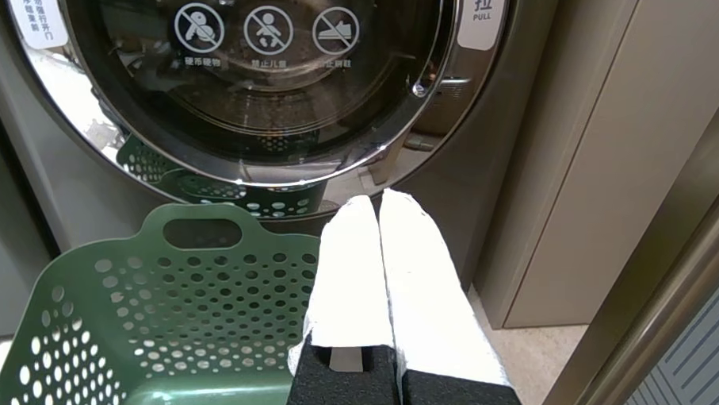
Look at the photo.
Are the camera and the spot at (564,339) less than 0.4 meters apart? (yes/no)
No
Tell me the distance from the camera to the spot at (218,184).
~0.668 meters
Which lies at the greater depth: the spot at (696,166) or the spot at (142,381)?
The spot at (142,381)
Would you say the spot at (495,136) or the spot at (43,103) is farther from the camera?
The spot at (495,136)
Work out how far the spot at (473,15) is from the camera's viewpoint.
~0.585 meters
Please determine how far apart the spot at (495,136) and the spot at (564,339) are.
~0.469 meters
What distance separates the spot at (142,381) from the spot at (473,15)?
~0.711 meters
